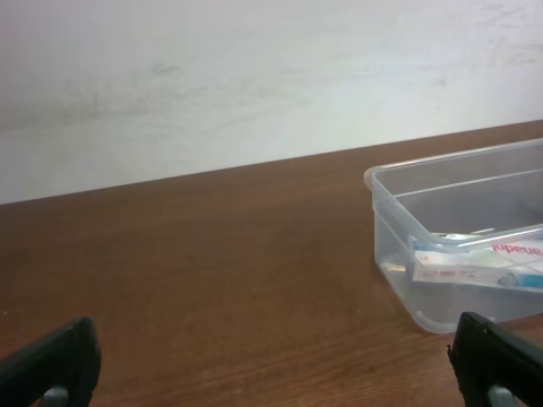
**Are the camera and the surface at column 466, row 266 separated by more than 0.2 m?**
yes

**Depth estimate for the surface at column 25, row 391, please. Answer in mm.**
70 mm

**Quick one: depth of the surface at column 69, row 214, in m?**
0.546 m

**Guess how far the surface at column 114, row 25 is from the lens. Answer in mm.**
510 mm

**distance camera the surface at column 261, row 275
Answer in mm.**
382 mm

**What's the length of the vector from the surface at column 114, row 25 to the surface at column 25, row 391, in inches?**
21.7 in

